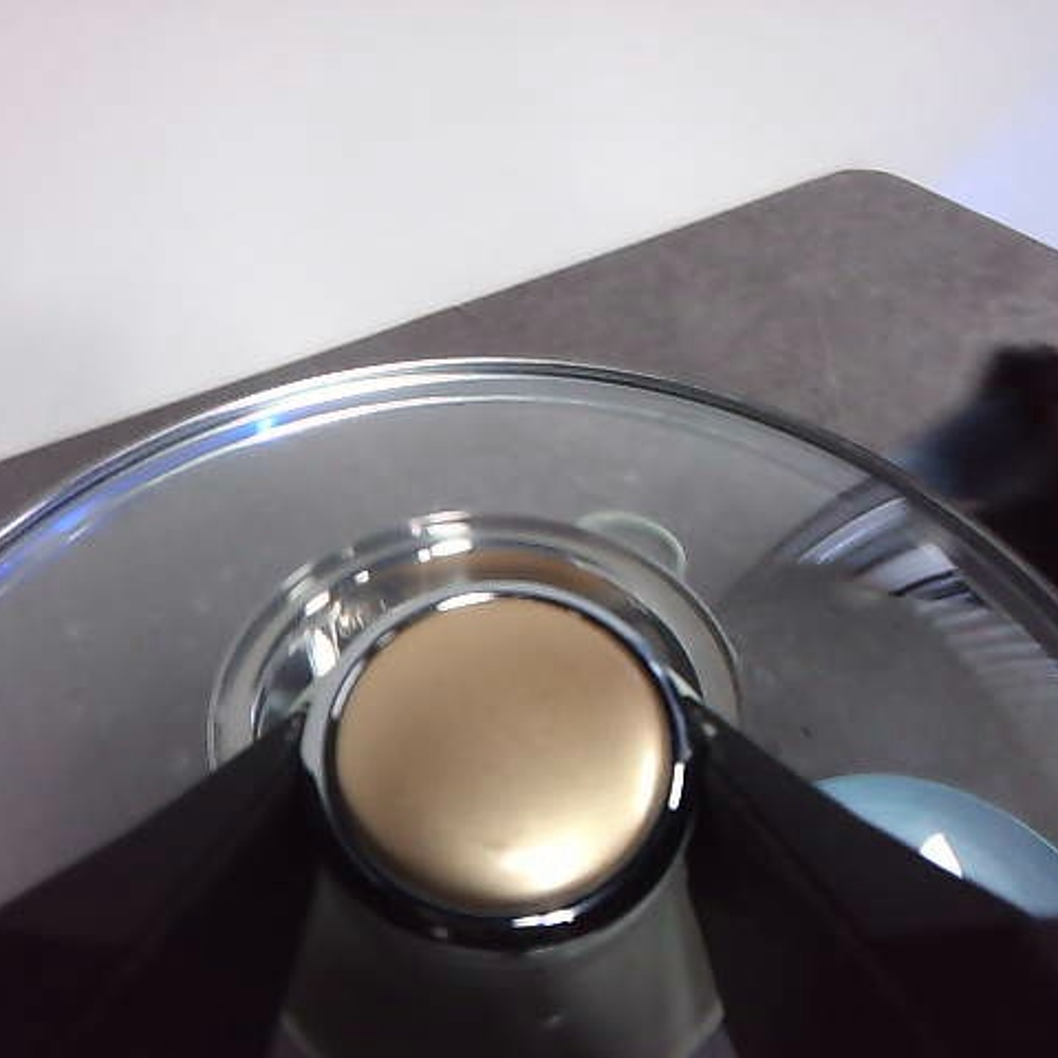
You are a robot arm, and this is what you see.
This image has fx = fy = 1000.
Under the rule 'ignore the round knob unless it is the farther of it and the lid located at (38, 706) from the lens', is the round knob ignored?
yes
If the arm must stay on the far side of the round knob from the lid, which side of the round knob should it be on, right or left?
right
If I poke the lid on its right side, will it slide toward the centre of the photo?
no
